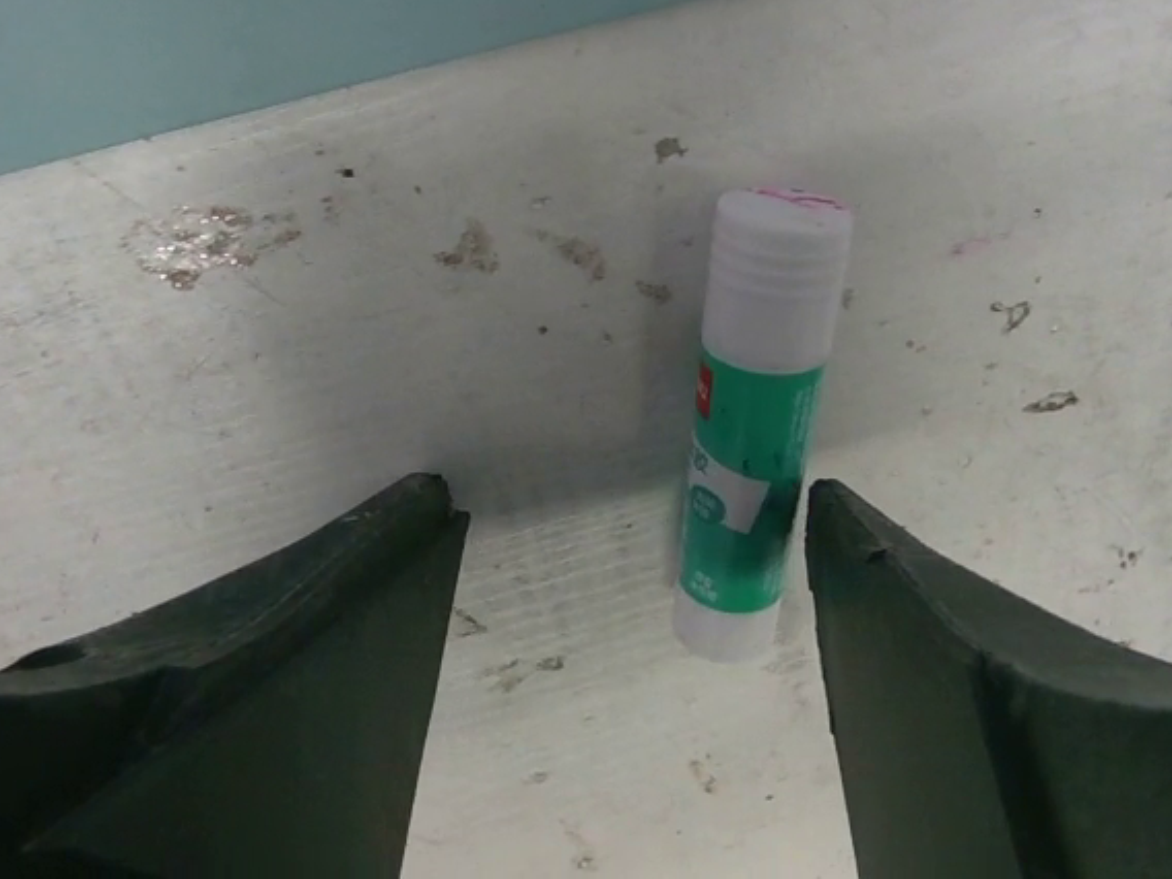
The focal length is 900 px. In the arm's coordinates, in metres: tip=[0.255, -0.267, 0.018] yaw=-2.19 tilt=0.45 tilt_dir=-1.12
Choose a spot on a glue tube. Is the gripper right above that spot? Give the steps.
Glue tube: at (785, 230)
Spot straight below the gripper: (615, 467)
Offset right in the picture ≈ 0.022 m
Offset up in the picture ≈ 0.047 m
Picture right, in the arm's axes = (cos(yaw), sin(yaw)) = (cos(-2.19), sin(-2.19)) = (-0.580, -0.814)
Picture up, in the arm's axes = (-sin(yaw), cos(yaw)) = (0.814, -0.580)
Move = offset right × picture right + offset up × picture up = 0.022 × (-0.580, -0.814) + 0.047 × (0.814, -0.580) = (0.025, -0.045) m
New position = tip + move = (0.255, -0.267) + (0.025, -0.045) = (0.280, -0.312) m
Length of the move = √(0.025² + (-0.045)²) = 0.051 m
Lined up (within 0.02 m)? 0.051 ≥ 0.02, so no
